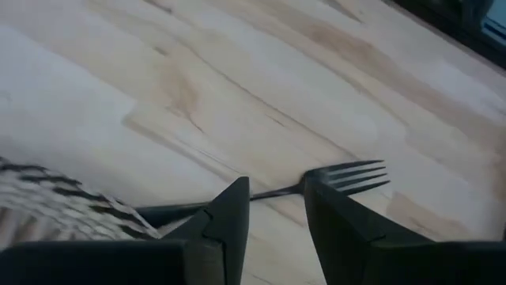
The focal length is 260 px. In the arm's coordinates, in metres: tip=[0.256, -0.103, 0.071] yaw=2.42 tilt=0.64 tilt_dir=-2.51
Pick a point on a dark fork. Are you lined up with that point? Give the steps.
Dark fork: pixel (347, 176)
Where the gripper would land, going straight down: (250, 197)
Error right in the picture ≈ 0.076 m
Error up in the picture ≈ 0.016 m
Picture right, in the arm's axes = (cos(yaw), sin(yaw)) = (cos(2.42), sin(2.42)) = (-0.751, 0.661)
Picture up, in the arm's axes = (-sin(yaw), cos(yaw)) = (-0.661, -0.751)
Move = error right × picture right + error up × picture up = 0.076 × (-0.751, 0.661) + 0.016 × (-0.661, -0.751) = (-0.068, 0.038) m
Goal = tip + move = (0.256, -0.103) + (-0.068, 0.038) = (0.188, -0.065) m
Distance to move = √((-0.068)² + 0.038²) = 0.078 m
Lined up (within 0.02 m)? 0.078 ≥ 0.02, so no
